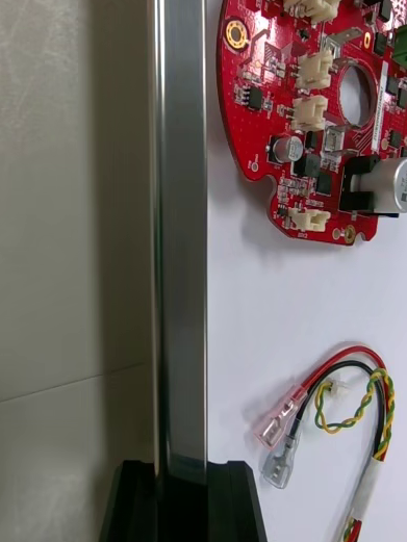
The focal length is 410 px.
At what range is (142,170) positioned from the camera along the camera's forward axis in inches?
4.07

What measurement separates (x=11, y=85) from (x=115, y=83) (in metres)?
0.023

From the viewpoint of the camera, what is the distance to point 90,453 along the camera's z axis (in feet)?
0.343

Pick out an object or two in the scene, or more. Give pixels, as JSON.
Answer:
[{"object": "metal tray", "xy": [179, 203]}]

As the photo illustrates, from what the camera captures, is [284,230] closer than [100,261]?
No

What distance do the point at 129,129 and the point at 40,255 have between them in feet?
0.123

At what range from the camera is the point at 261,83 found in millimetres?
118

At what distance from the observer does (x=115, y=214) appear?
0.101 meters

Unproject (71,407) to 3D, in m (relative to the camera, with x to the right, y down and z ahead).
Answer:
(-0.033, 0.034, 0.101)

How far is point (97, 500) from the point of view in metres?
0.107

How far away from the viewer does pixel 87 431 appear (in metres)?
0.104

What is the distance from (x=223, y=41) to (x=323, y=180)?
0.178ft

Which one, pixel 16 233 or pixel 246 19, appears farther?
pixel 246 19

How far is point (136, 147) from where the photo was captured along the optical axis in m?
0.102

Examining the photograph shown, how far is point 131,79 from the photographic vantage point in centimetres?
9.9

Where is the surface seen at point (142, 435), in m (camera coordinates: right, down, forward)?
(-0.017, 0.045, 0.111)

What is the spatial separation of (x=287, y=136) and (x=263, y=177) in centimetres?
1.4

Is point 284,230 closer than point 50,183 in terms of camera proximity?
No
